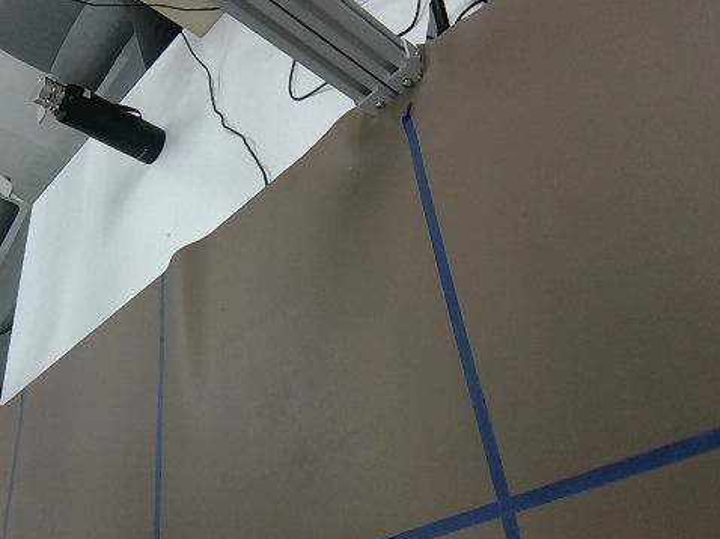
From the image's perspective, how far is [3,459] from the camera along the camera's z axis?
103.6 cm

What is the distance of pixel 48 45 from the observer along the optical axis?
2430mm

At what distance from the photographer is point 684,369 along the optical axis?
1.283ft

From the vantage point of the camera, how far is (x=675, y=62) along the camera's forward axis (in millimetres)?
459

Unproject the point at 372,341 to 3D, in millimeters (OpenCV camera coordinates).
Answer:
(10, 58, 564)

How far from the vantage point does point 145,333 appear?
84.8cm

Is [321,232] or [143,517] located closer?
[321,232]

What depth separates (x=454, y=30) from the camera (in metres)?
0.616

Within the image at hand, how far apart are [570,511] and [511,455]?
0.166ft

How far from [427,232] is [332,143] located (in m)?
0.181

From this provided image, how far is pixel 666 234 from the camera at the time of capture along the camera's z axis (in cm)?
42.4

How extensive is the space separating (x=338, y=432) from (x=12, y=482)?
677 millimetres

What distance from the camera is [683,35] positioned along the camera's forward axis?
46.1cm

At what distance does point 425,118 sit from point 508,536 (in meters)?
0.347

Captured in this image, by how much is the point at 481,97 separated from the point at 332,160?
17.3cm

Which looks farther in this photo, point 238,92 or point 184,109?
point 184,109

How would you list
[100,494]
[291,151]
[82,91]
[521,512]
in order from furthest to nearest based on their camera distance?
1. [82,91]
2. [291,151]
3. [100,494]
4. [521,512]

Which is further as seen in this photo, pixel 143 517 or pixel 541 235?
pixel 143 517

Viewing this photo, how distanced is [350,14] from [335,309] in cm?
24.5

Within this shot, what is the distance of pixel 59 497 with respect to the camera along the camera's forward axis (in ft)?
2.842

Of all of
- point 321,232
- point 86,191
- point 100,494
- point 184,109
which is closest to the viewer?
point 321,232

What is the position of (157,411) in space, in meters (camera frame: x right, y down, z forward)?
(-0.227, 0.160, 0.766)

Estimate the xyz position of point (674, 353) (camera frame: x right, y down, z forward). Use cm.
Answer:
(17.4, 4.7, 39.8)
